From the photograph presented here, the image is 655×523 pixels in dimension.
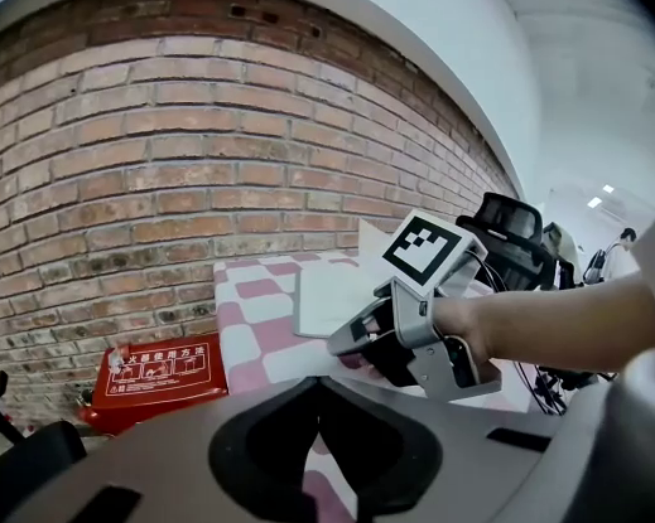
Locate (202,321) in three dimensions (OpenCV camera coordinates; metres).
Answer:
(-0.358, 0.168, 0.465)

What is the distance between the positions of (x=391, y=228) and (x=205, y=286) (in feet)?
2.212

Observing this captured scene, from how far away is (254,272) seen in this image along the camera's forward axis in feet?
1.355

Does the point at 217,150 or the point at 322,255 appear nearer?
the point at 217,150

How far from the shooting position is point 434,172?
75.5cm

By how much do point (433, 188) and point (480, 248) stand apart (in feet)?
2.635

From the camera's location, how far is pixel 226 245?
43.6 cm

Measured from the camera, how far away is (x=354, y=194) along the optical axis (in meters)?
0.584

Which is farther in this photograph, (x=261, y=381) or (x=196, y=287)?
(x=196, y=287)

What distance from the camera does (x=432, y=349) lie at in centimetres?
13.5

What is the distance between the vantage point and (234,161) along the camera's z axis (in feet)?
1.240

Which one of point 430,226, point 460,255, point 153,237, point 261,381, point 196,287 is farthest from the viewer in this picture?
point 196,287

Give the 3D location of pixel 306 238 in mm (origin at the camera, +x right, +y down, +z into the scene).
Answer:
(-62, -67, 555)

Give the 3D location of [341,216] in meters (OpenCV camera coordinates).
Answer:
(0.043, -0.141, 0.589)

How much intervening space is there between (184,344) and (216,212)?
371mm

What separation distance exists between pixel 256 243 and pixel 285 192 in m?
0.153

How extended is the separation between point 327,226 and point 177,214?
0.398 m

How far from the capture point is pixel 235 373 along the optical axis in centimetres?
18.5

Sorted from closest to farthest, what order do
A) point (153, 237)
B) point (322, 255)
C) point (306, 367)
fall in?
point (306, 367)
point (153, 237)
point (322, 255)

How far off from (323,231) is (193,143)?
1.320ft

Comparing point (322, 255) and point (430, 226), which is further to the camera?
point (322, 255)

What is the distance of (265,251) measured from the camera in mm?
499

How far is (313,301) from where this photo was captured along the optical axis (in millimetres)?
344
